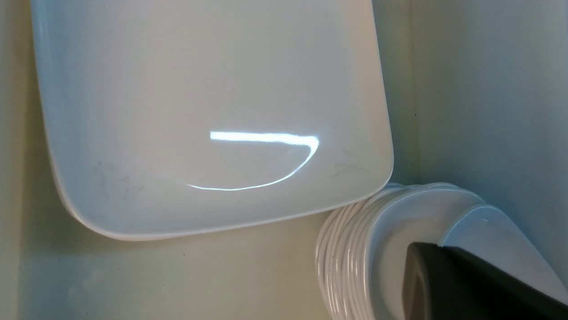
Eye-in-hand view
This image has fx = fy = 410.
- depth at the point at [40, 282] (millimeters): 263
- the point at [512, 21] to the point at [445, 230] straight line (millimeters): 168
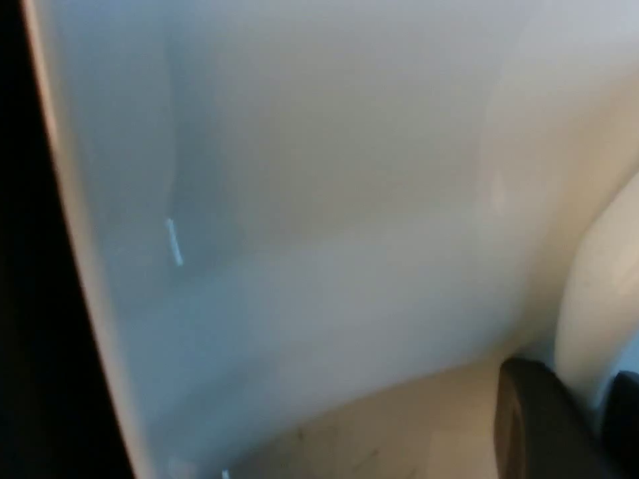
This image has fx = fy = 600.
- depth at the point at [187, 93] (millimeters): 91
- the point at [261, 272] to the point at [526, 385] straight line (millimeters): 48
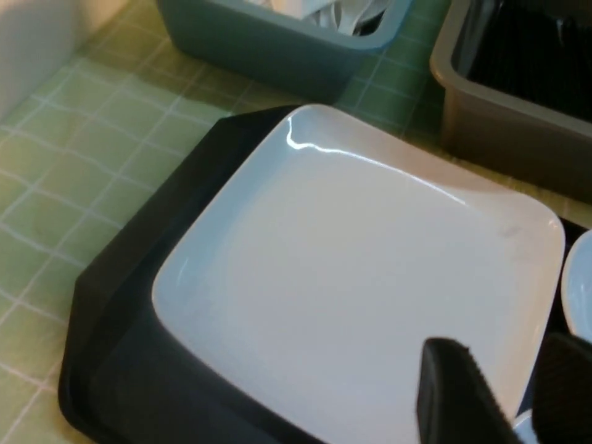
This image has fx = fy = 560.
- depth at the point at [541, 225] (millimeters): 429
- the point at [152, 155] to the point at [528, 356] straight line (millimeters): 321
